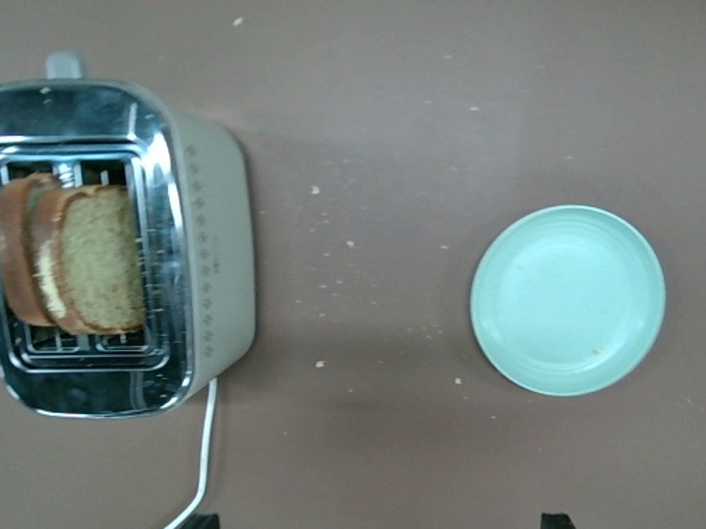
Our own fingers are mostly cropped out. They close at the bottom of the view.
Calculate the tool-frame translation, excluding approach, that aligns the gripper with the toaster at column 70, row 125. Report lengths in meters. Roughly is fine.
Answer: The gripper should go 0.23 meters to the left and 0.18 meters up.
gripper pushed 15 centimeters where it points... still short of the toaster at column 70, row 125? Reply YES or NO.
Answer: YES.
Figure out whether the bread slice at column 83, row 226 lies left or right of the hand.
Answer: left
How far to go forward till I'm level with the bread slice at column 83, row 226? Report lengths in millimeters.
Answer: Something like 210 millimeters.
